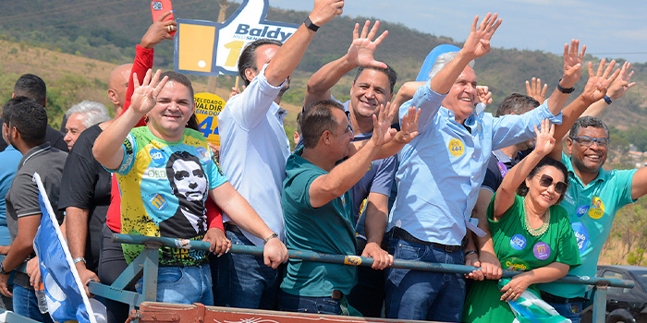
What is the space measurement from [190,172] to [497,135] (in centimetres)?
261

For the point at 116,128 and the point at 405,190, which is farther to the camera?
the point at 405,190

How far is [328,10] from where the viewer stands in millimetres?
6840

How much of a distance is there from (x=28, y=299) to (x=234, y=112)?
2.34 m

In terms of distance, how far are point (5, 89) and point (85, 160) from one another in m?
73.1

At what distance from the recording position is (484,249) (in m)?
7.95

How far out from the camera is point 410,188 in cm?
765

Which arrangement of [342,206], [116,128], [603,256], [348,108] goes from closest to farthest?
1. [116,128]
2. [342,206]
3. [348,108]
4. [603,256]

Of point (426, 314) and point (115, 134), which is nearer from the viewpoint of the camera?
point (115, 134)

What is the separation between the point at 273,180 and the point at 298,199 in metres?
0.54

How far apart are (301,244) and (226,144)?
826 millimetres

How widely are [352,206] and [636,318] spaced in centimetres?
1286

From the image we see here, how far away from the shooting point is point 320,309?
6.94 metres

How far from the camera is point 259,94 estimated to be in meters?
6.93

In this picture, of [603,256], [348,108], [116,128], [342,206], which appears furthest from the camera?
[603,256]

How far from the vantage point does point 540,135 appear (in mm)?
7641

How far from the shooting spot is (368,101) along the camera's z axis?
27.1 ft

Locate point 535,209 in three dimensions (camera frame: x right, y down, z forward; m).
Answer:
(1.47, 0.33, 8.08)

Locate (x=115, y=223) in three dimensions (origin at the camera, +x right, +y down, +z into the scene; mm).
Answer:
(-1213, 363, 6793)

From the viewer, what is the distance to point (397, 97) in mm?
8234

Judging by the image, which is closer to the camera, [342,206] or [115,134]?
[115,134]

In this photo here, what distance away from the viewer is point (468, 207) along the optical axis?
304 inches

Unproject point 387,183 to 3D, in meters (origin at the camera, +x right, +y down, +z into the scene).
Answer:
(0.44, 0.15, 7.97)
